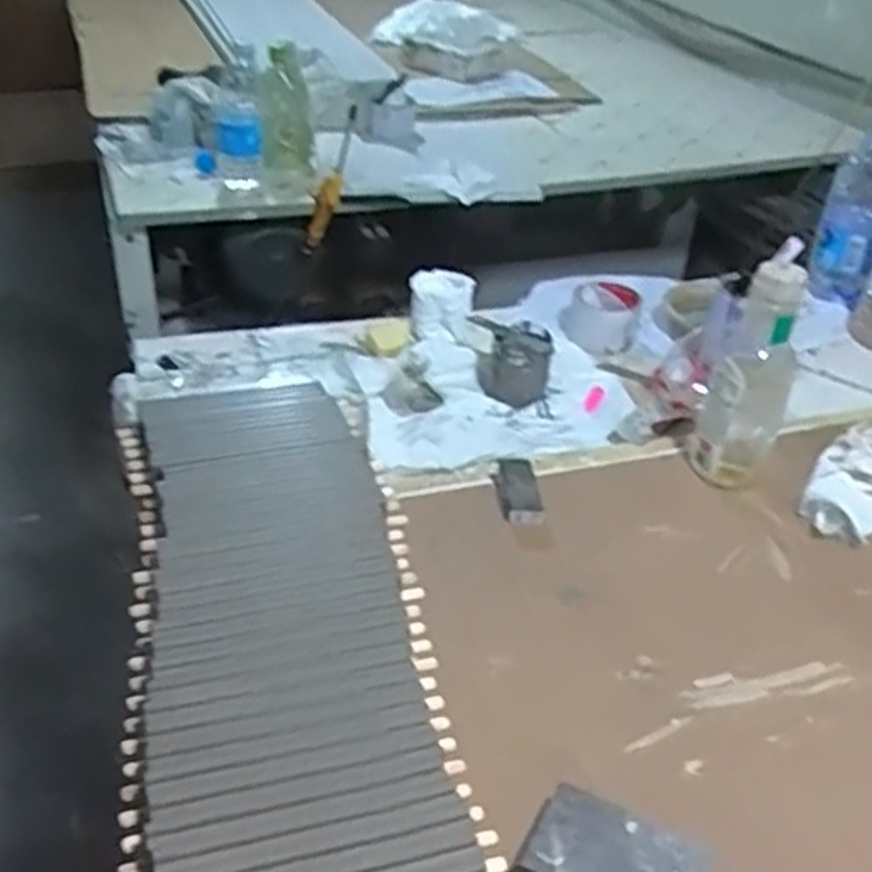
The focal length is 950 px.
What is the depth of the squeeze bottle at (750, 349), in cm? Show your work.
Endpoints: (798, 240), (715, 485)
Actual span ≈ 22.8 cm
Apparent span = sqrt((798 - 715)^2 + (485 - 240)^2) = 259 px
Depth = focal length * actual span / apparent span = 950 * 22.8 / 259 = 83.6 cm
